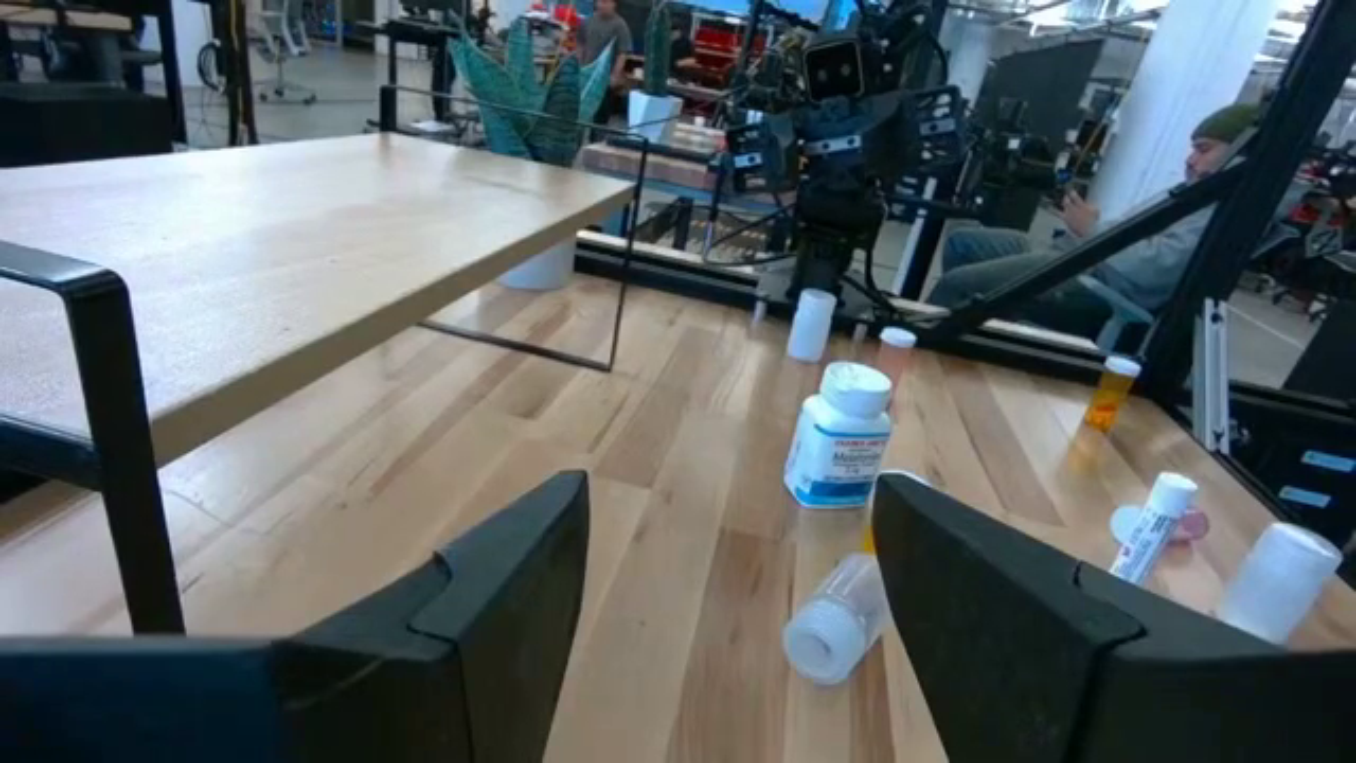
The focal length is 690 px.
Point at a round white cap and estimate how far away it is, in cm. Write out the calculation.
Pixel: (821, 634)
Endpoints: (799, 672), (849, 612)
Size in pixels = √((849 - 799)² + (672 - 612)²) = 78 px
Physical size ≈ 3.4 cm
Distance = focal length × physical size / size in pixels = 690 × 3.4 / 78 = 30.1 cm
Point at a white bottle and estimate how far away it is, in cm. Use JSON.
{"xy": [859, 399], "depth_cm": 20.9}
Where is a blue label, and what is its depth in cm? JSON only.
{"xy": [1321, 458], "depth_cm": 68.8}
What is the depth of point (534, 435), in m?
0.442
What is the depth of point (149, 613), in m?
0.142
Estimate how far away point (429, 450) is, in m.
0.407
